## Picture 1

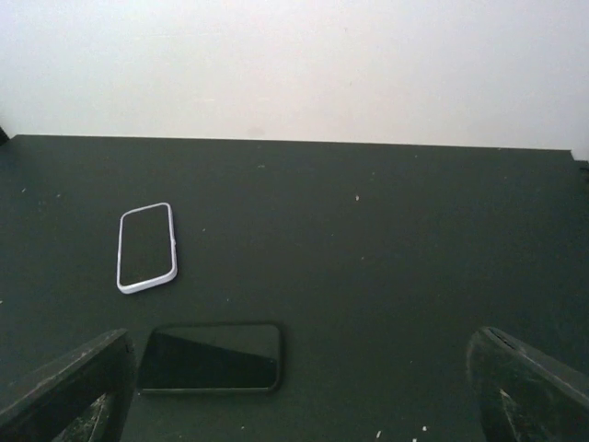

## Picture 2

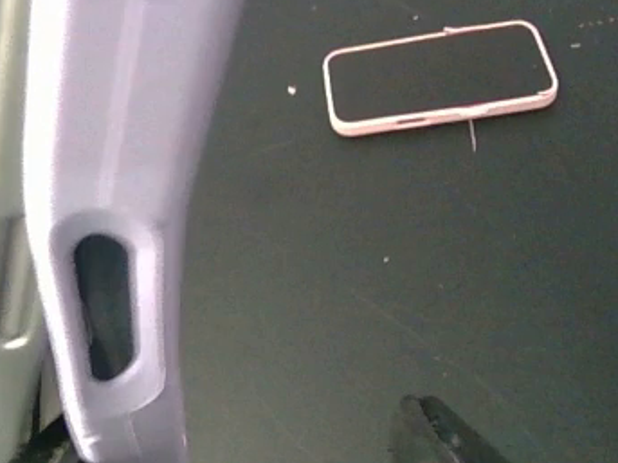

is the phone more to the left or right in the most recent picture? right
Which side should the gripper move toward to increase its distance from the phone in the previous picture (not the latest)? right
